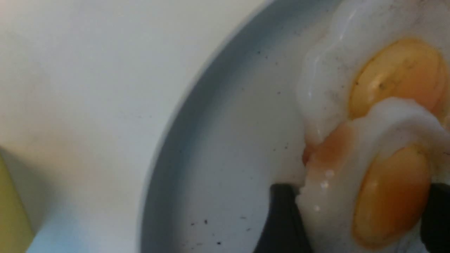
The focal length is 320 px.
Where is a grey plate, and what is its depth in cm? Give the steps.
Location: (232, 150)
Endpoints: (179, 113), (302, 139)
Apparent size = √((302 - 179)² + (139 - 113)²) = 126 px
True size ≈ 4.4 cm
Distance = focal length × true size / apparent size = 320 × 4.4 / 126 = 11.2 cm
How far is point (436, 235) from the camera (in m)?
0.10
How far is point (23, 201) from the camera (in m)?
0.11
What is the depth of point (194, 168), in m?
0.11
